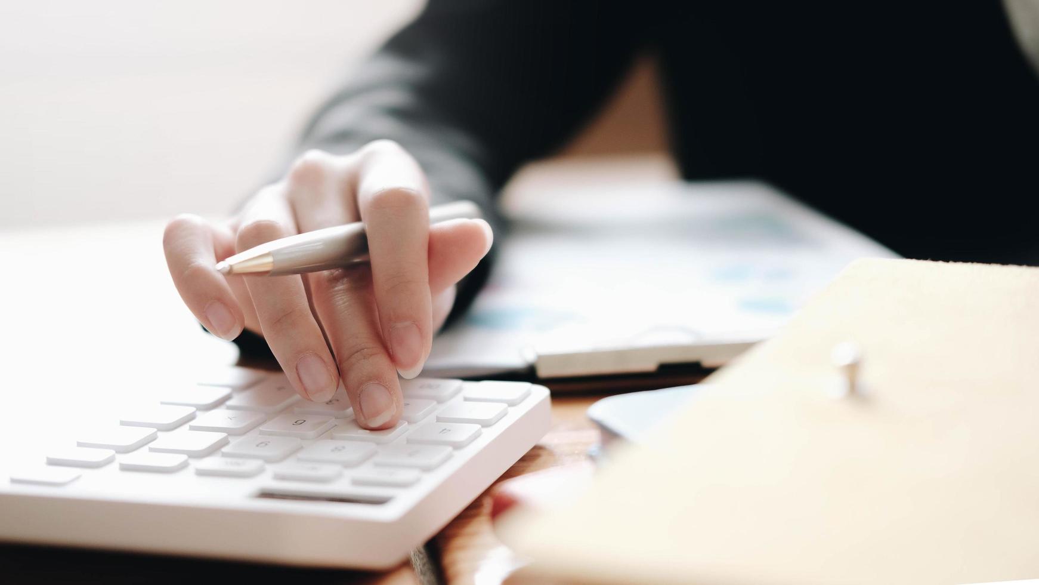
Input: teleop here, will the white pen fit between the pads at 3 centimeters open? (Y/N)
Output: Y
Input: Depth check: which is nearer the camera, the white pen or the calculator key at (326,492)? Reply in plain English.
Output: In this photo, of the white pen and the calculator key at (326,492), the one closer to the camera is the calculator key.
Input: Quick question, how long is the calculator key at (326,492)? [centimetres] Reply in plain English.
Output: A ruler laid along the calculator key at (326,492) would read about 3.0 centimeters.
